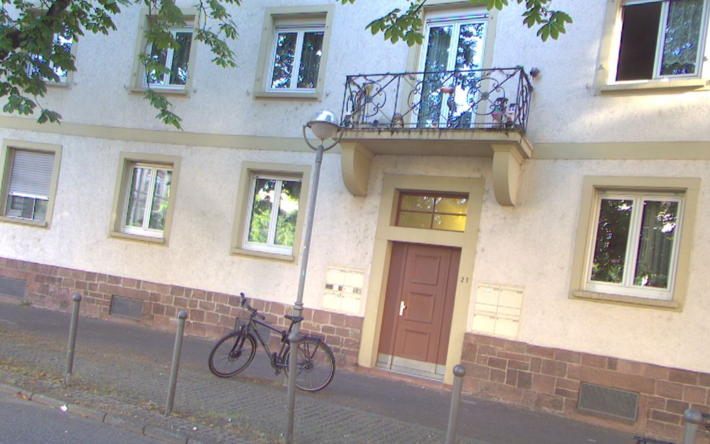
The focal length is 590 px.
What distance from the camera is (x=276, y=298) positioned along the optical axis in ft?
36.7

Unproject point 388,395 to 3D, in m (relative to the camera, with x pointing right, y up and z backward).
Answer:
(0.47, -2.43, -8.47)

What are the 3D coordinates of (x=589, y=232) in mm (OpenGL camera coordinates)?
(3514, -171, -9073)

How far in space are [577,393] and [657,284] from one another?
193 centimetres

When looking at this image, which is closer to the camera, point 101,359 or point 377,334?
point 101,359

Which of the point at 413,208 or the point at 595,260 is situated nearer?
the point at 595,260

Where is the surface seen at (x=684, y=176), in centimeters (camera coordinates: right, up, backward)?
(459, 60, -858)

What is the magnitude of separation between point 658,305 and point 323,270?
548 cm

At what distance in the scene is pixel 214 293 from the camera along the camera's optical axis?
11.6 m

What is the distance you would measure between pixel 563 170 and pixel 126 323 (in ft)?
29.1

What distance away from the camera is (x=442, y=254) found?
10.3 meters

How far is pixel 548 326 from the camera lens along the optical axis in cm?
910

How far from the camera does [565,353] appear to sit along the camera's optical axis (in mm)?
8829

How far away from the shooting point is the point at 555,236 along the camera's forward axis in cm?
930

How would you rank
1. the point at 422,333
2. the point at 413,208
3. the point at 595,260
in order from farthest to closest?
the point at 413,208, the point at 422,333, the point at 595,260

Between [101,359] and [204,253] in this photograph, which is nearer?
[101,359]

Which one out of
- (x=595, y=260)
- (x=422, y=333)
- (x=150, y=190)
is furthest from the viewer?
(x=150, y=190)

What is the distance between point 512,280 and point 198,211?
249 inches

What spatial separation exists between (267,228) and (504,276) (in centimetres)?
499

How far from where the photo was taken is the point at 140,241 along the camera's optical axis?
1231 cm

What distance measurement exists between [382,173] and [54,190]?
293 inches

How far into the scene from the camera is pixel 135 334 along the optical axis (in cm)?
1113

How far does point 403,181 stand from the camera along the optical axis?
417 inches
